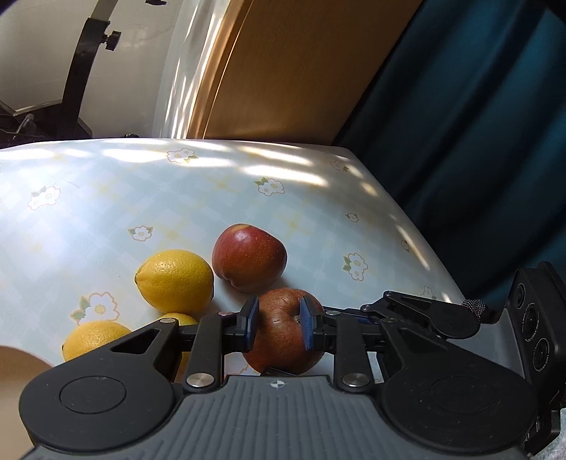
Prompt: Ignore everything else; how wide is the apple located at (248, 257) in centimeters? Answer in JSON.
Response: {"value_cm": 6.7}

